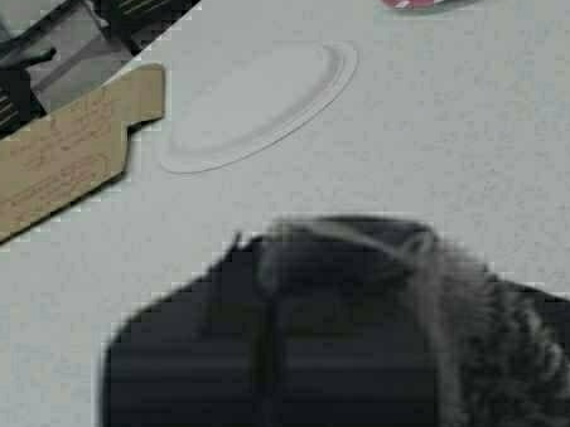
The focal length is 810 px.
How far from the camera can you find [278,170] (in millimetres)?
596

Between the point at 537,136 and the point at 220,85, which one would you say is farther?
the point at 220,85

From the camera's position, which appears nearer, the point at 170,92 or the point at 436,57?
the point at 436,57

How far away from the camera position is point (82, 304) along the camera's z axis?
1.887 feet

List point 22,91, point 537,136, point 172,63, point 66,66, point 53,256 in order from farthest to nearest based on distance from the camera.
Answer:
point 66,66, point 22,91, point 172,63, point 53,256, point 537,136

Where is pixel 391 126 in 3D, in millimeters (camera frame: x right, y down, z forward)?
(74, -60, 563)

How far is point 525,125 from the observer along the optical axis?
480 mm

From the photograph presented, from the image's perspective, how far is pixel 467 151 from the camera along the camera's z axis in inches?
19.23

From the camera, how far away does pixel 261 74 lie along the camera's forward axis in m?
0.77

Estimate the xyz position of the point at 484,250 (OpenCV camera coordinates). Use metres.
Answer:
(0.100, 0.019, 0.407)

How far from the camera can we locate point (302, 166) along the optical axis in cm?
58.0

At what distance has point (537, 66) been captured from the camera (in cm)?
53.1

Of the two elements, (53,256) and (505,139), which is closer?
(505,139)

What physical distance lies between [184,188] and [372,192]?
7.87 inches

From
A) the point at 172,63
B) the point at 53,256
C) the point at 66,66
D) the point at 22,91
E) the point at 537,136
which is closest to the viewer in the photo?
the point at 537,136

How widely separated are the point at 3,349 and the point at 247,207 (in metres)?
0.20

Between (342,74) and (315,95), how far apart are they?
0.095ft

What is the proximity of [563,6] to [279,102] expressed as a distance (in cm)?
24.1

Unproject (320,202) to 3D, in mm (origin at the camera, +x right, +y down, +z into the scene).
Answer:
(23, -7, 528)

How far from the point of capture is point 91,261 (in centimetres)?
62.6

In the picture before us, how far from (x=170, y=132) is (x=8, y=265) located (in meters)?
0.19

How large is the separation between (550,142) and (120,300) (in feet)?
0.97

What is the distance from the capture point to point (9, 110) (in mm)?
1834
